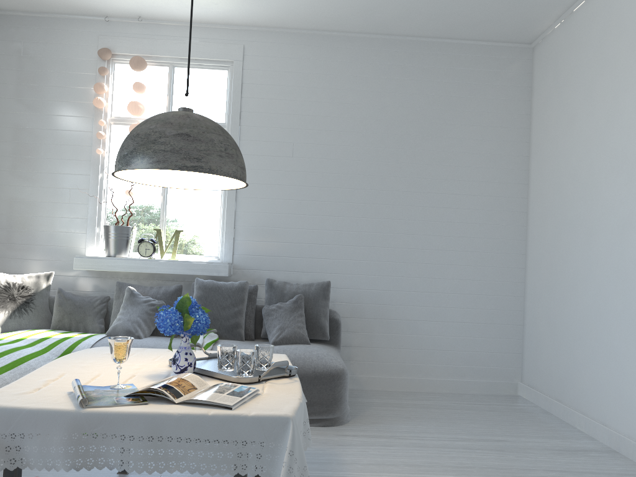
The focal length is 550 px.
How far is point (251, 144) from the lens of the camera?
5687mm

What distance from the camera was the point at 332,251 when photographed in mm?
5689

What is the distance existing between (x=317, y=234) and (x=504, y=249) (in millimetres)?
1972

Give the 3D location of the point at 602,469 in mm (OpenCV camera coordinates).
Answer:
(1847, 1435, 3580)

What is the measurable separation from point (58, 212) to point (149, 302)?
1.53m

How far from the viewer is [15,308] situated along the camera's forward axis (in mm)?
4882

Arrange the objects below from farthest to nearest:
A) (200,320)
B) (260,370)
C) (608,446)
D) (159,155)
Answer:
(608,446) > (260,370) > (200,320) > (159,155)

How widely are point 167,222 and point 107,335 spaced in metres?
1.42

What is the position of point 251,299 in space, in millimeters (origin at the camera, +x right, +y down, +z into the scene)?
(-632, 479, 5213)

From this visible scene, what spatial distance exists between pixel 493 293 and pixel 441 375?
3.32 feet

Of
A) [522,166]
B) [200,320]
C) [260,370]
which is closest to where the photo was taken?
[200,320]

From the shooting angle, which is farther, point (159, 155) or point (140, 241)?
point (140, 241)

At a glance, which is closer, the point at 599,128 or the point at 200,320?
the point at 200,320

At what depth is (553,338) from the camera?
507 centimetres

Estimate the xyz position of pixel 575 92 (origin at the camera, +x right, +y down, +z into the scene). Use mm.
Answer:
(2281, -1385, 4880)

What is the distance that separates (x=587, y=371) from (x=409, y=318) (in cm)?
178

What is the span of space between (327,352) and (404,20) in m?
3.30

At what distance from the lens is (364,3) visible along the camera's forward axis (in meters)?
5.09

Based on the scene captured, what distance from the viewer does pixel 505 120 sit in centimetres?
581

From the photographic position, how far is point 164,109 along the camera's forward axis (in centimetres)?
573

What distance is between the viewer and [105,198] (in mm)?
5657

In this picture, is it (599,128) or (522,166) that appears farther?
(522,166)

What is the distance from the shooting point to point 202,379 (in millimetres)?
2250
